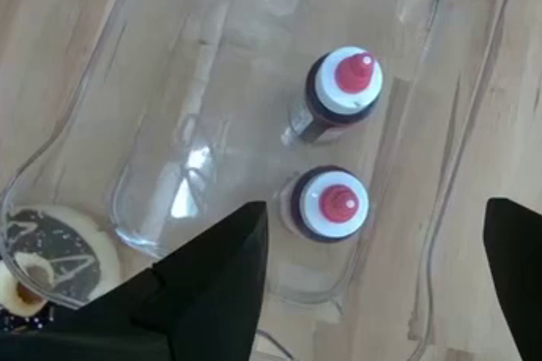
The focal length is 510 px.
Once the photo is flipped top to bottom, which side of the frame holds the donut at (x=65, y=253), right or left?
left
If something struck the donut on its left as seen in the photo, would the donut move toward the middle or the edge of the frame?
the middle
